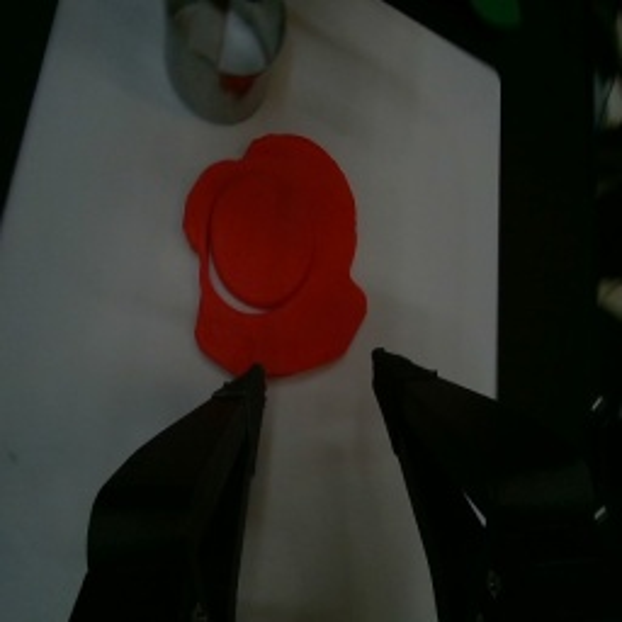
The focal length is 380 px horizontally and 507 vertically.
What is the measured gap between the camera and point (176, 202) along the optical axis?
7.07 inches

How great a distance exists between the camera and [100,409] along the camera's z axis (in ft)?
0.51

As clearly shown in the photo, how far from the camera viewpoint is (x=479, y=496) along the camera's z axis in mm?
77

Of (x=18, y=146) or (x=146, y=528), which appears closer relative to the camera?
(x=146, y=528)

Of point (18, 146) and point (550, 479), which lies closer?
point (550, 479)

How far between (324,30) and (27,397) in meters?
0.20

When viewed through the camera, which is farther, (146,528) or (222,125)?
(222,125)

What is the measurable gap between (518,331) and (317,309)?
0.468 ft

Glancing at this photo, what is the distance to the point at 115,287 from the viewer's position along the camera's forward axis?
0.542 feet

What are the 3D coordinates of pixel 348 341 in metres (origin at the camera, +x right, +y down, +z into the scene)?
(0.019, 0.011, 0.191)

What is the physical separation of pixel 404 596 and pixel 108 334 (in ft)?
0.57

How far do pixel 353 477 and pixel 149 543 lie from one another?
13.8cm

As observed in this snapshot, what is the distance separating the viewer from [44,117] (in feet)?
0.53

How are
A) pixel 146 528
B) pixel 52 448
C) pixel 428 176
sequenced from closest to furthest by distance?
1. pixel 146 528
2. pixel 52 448
3. pixel 428 176

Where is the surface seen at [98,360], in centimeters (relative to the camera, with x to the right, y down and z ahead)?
(-8.9, 1.5, 15.8)

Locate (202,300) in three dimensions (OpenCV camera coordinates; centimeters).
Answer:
(-4.9, -0.4, 17.1)

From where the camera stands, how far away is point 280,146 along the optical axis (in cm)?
19.2

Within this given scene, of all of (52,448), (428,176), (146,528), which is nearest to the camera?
(146,528)

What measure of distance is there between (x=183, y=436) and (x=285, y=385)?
9.3 cm

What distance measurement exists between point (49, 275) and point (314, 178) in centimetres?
12.4

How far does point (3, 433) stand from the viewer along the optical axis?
0.14m

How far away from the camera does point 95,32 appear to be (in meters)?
0.17

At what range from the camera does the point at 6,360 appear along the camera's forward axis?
5.77 inches
